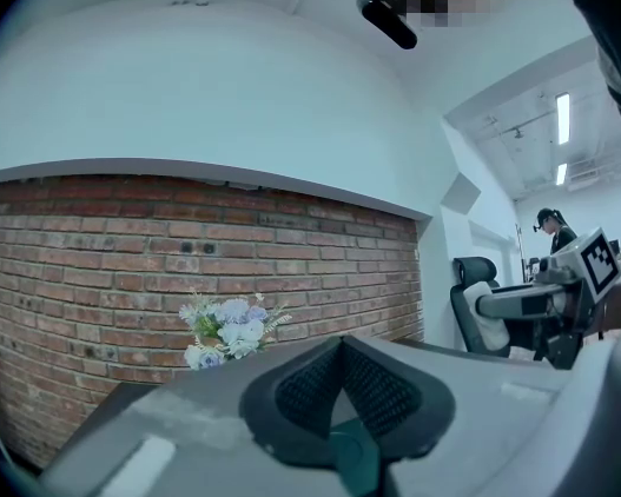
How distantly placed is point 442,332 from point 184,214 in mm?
1269

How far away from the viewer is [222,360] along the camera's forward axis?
0.260 m

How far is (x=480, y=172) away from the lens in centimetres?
158.7

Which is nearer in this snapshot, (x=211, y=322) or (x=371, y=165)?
(x=211, y=322)

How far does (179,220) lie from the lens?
513mm

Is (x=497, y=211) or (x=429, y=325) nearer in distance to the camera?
(x=429, y=325)

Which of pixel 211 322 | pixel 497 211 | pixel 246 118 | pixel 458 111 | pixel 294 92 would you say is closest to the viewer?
pixel 211 322

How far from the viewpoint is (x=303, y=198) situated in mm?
699

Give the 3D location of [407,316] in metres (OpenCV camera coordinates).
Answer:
(0.503, 0.366, 0.823)

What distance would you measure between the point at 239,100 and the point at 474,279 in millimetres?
1268

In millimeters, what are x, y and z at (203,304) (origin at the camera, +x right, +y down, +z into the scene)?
(-220, 113, 333)

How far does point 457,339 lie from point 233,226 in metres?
1.161

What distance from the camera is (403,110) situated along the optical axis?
944 millimetres

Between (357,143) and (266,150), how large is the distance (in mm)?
406

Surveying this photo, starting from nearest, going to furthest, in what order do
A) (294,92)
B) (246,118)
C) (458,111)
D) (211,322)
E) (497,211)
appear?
(211,322) → (246,118) → (294,92) → (458,111) → (497,211)

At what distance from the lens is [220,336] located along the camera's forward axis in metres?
0.321

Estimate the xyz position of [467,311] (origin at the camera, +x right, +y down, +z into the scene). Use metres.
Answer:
(0.698, 0.295, 0.598)

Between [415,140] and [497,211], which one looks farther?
[497,211]

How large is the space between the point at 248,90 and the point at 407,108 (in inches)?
44.38

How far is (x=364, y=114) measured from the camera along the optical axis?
743 mm

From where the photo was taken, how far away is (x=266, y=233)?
0.622 meters

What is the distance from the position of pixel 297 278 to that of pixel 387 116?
1030mm

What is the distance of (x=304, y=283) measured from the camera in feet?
2.118
